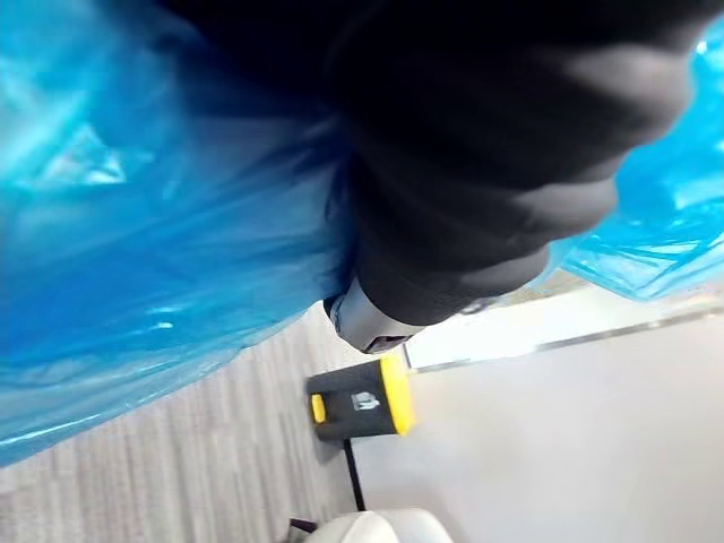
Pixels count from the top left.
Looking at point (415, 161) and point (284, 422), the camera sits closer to point (415, 161).
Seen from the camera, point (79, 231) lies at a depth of 60 mm.
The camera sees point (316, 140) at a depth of 68 mm.
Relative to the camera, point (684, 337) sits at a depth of 1450 mm.
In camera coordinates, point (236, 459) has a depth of 1025 mm.
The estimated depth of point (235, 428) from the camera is 1047 mm.
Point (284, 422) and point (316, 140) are 1367 mm apart.
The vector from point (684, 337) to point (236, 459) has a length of 1815 mm.
